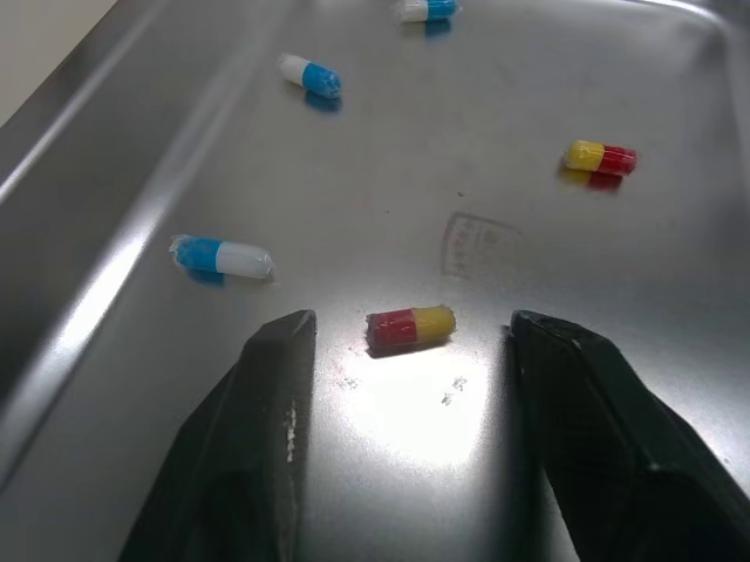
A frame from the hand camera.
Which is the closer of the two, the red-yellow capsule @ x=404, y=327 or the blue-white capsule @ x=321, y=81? the red-yellow capsule
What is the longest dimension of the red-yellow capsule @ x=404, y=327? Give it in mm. 19 millimeters
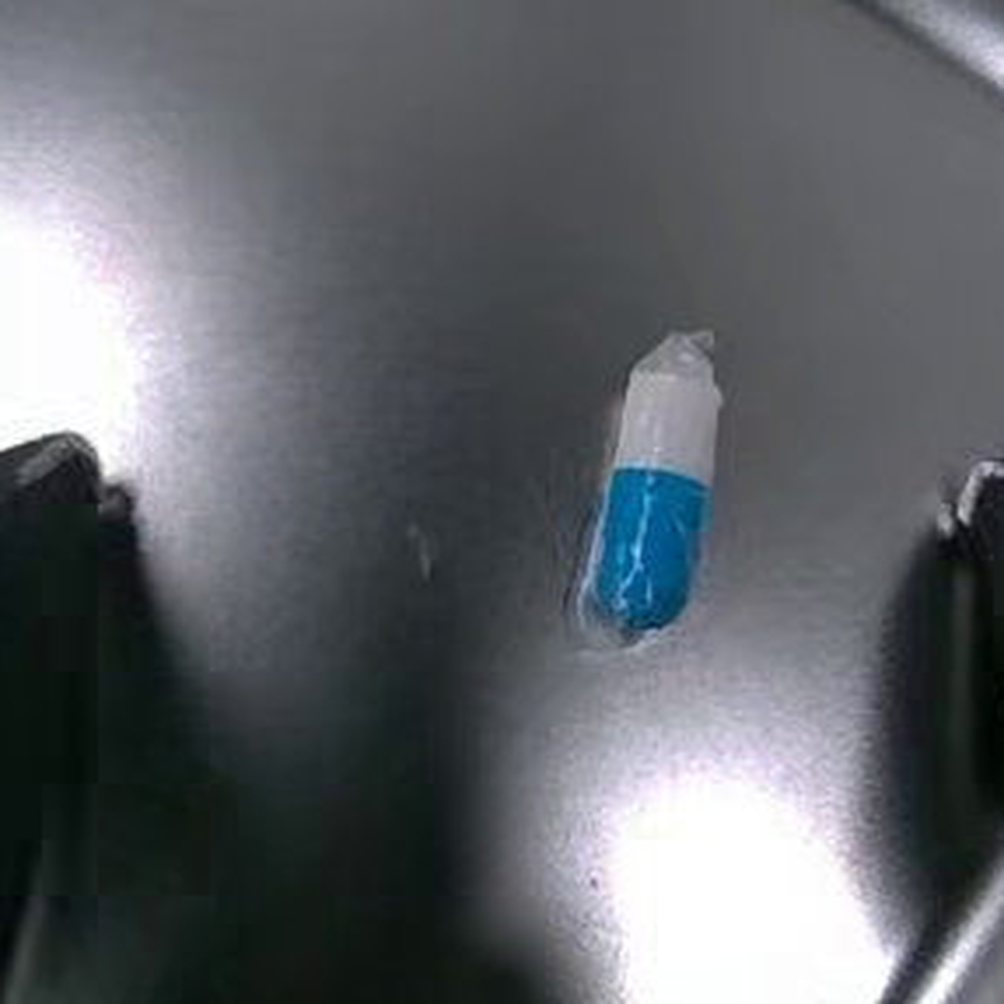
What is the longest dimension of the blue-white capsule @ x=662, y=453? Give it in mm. 25 millimeters
